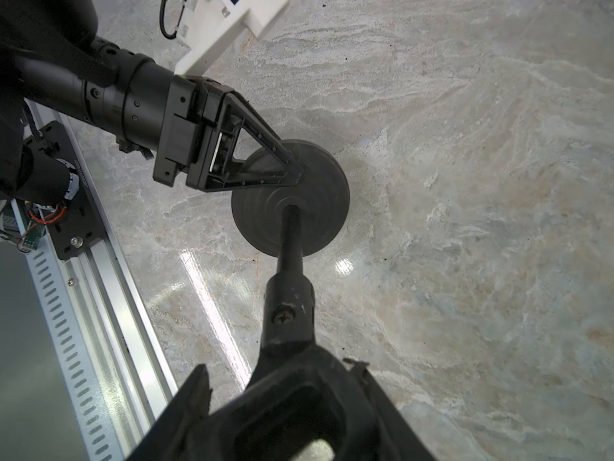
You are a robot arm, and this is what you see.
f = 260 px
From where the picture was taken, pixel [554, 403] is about 0.29 meters away.
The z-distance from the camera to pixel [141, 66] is 0.16 meters.
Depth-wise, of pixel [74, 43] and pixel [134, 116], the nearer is pixel [74, 43].
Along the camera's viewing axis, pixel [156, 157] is 0.16 meters out.
